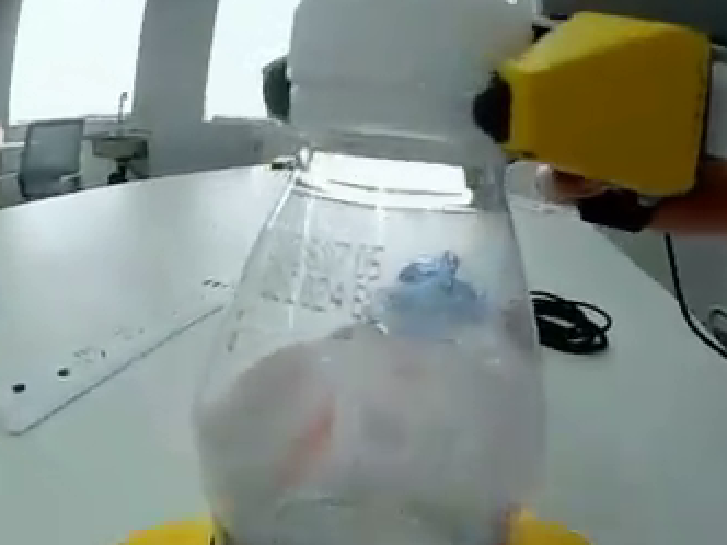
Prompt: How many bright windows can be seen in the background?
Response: Two windows

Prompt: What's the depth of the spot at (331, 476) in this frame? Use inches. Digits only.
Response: 2.4

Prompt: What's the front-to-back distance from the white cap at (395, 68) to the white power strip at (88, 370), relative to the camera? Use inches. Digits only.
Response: 8.4

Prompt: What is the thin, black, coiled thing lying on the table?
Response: It is a black cable.

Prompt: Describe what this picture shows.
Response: A clear plastic container with a white top is seen up close above a pale table, with yellow gripper parts around it and a bright room behind.

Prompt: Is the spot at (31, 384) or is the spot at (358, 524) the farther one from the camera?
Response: spot at (31, 384)

